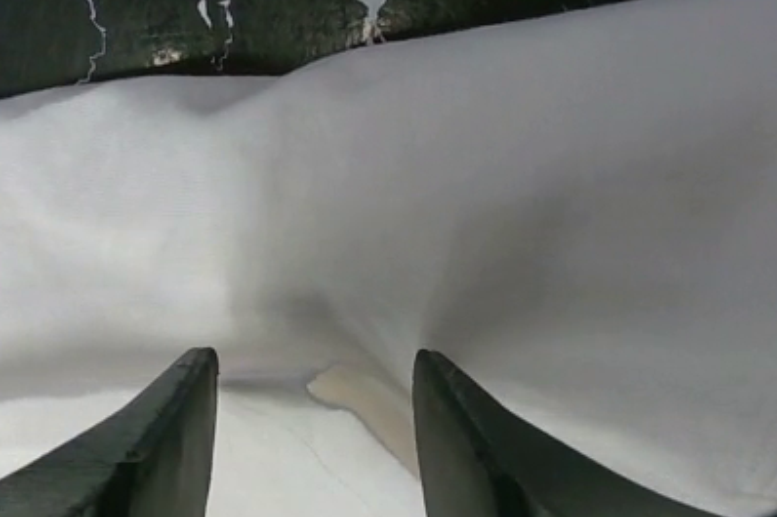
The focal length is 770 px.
Say whether the white cloth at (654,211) is less than 10 cm from the pincer tips. (yes/no)
yes
